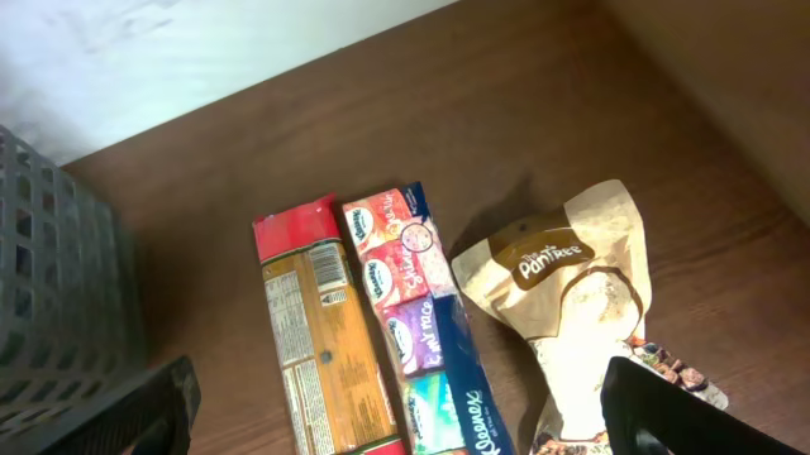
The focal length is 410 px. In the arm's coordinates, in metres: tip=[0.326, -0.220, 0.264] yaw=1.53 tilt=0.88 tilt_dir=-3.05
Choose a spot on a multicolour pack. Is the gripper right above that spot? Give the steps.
Multicolour pack: at (448, 403)
Where the gripper would land: (448, 404)
Gap right in the picture ≈ 0.001 m
Gap up in the picture ≈ 0.001 m
Picture right, in the arm's axes = (cos(yaw), sin(yaw)) = (cos(1.53), sin(1.53)) = (0.041, 0.999)
Picture up, in the arm's axes = (-sin(yaw), cos(yaw)) = (-0.999, 0.041)
Move = gap right × picture right + gap up × picture up = 0.001 × (0.041, 0.999) + 0.001 × (-0.999, 0.041) = (-0.001, 0.001) m
Goal = tip + move = (0.326, -0.220) + (-0.001, 0.001) = (0.325, -0.219) m
Distance to move = √((-0.001)² + 0.001²) = 0.001 m
Lined up (within 0.02 m)? 0.001 < 0.02, so yes
